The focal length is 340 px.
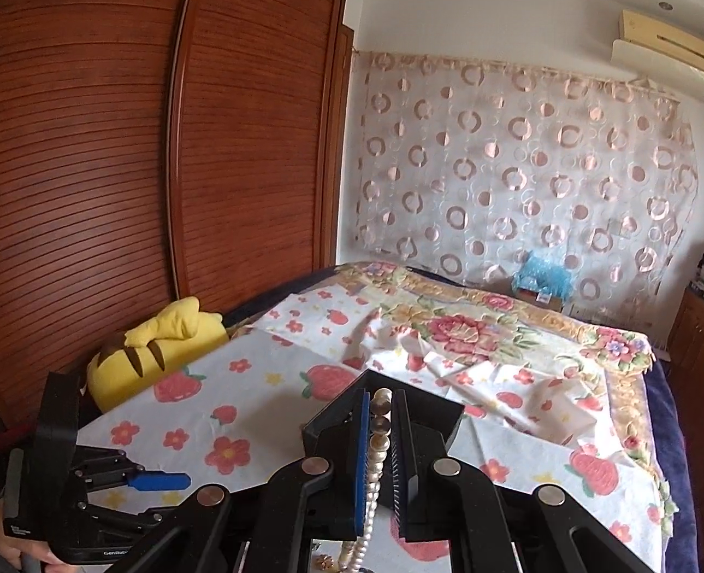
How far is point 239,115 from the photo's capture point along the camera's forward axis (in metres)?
0.956

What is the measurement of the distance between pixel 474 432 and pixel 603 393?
791mm

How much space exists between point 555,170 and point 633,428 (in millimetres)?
1541

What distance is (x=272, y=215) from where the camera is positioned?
1.231 m

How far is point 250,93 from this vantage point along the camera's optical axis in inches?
37.67

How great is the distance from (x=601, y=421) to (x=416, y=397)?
1.787 ft

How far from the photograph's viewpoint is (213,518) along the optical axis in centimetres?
5.5

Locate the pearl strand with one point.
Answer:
(377, 457)

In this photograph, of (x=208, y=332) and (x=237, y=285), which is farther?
(x=237, y=285)

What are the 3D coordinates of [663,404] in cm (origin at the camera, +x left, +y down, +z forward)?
(-102.2, 36.3, 69.7)

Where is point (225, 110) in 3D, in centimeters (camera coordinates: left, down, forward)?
(40.4, -55.7, 90.2)

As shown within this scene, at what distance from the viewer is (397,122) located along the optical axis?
2.071 m

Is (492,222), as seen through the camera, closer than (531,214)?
No

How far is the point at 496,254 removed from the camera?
6.552 feet

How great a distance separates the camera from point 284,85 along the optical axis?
106.6cm

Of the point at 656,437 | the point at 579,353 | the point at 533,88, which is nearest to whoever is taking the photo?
the point at 656,437

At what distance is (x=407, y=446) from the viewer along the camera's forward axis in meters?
0.081

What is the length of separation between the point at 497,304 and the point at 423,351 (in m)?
0.545
